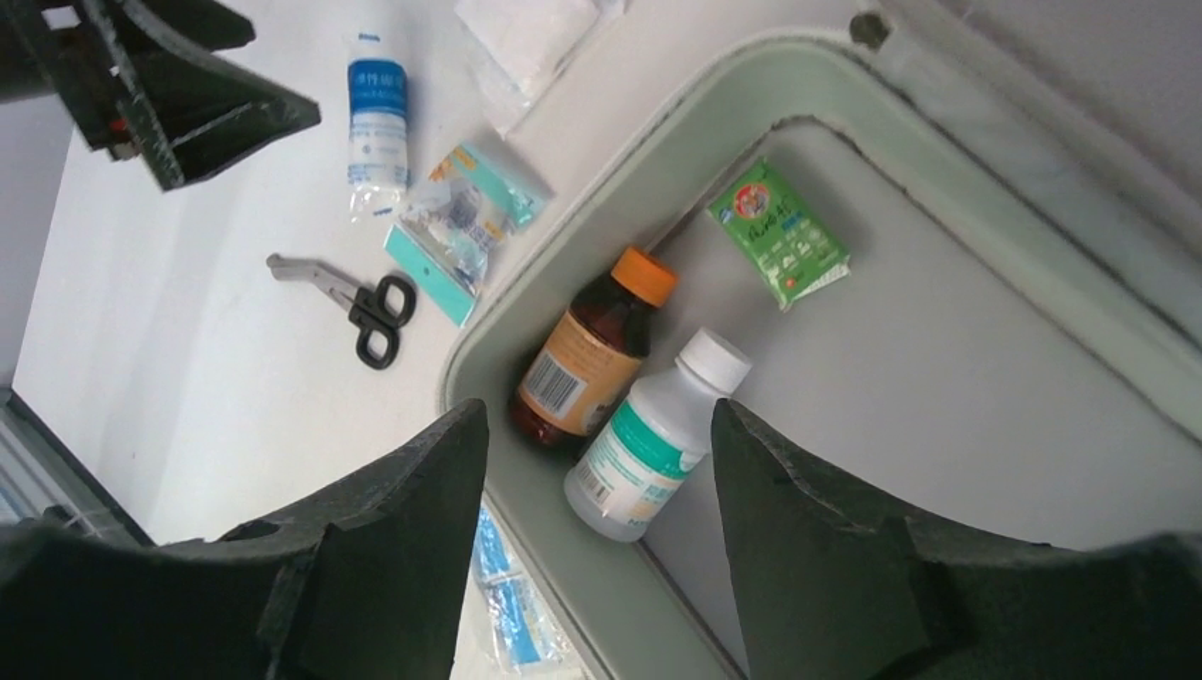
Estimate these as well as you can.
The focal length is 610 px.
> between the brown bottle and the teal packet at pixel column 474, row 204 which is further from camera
The teal packet
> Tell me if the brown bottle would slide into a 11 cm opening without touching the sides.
Yes
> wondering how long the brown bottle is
Approx. 10 cm
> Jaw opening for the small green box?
Approx. 3 cm
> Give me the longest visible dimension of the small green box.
Approx. 6 cm
